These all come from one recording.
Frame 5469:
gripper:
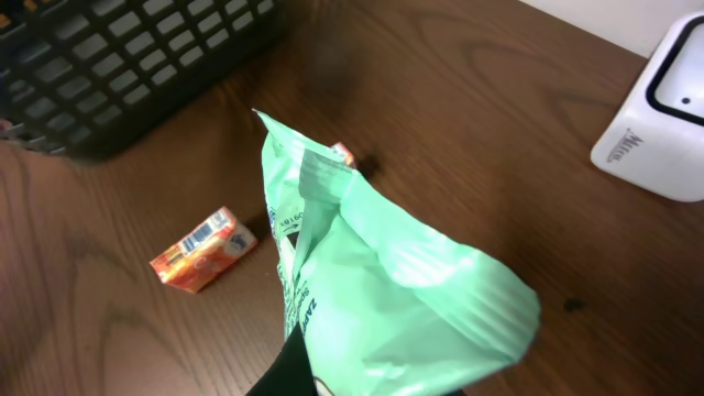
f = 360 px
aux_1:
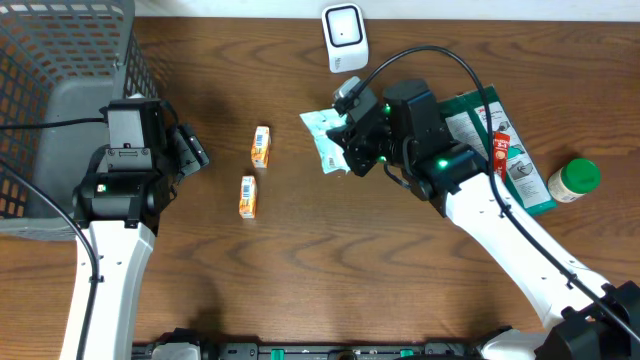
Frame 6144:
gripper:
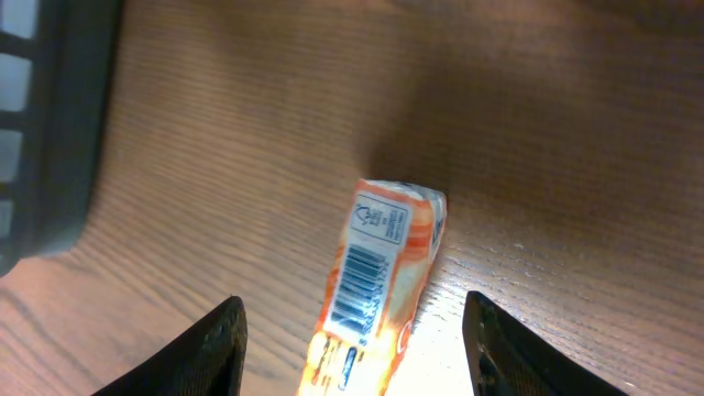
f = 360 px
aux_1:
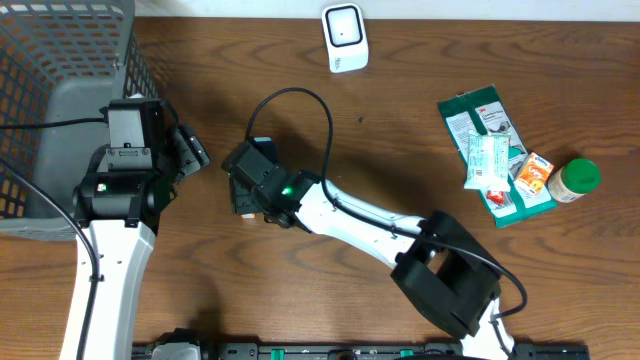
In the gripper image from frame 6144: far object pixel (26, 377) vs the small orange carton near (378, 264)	pixel (26, 377)
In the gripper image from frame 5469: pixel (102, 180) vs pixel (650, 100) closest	pixel (650, 100)
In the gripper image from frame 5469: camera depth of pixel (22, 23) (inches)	11
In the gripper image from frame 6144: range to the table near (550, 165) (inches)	5
